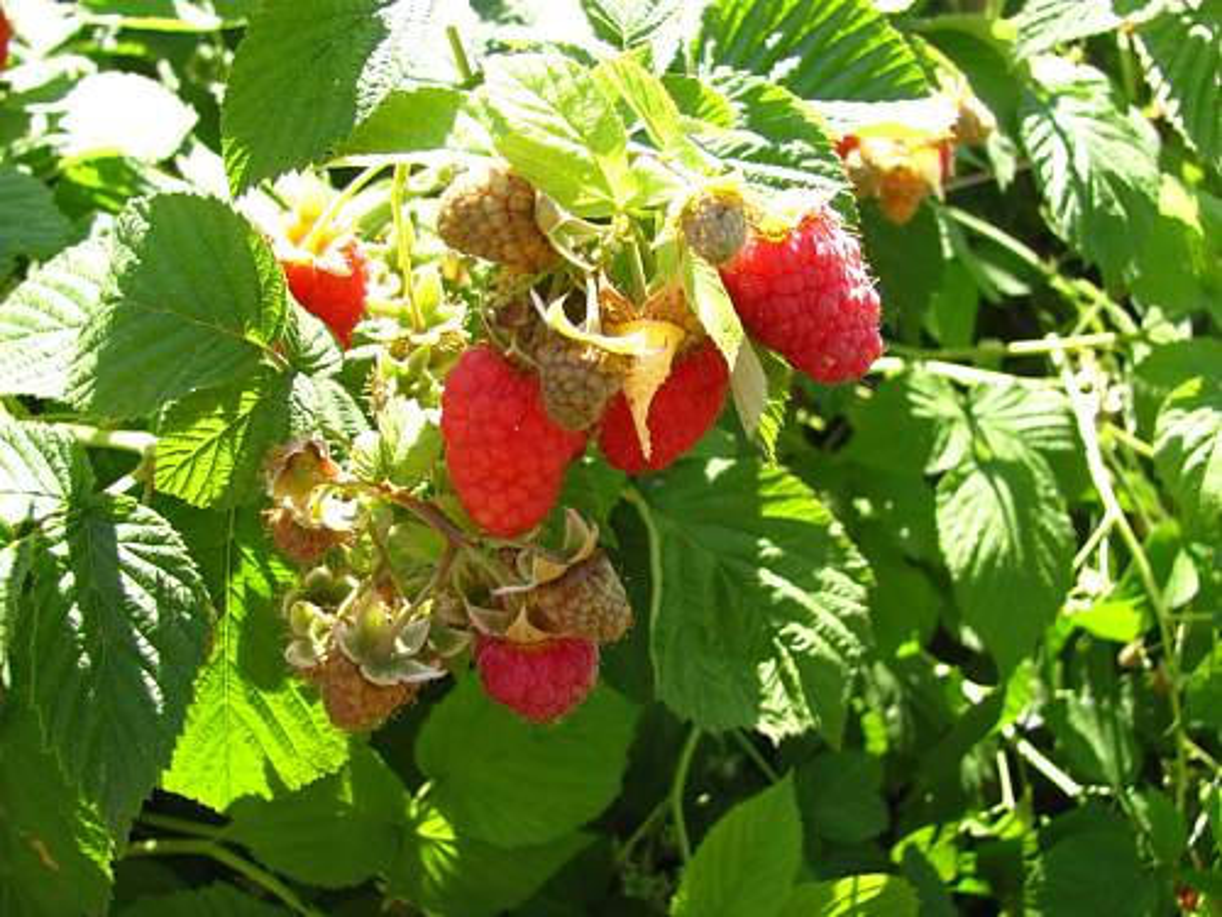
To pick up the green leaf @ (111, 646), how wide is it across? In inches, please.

Roughly 1.0 inches

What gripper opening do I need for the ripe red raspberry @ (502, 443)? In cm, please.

Roughly 1.8 centimetres

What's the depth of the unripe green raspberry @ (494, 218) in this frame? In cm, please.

Roughly 31.5 centimetres

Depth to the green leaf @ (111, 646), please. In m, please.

Roughly 0.360 metres

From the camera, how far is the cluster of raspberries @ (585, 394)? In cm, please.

Roughly 31.4 centimetres

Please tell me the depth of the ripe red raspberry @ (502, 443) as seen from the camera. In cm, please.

Roughly 32.6 centimetres

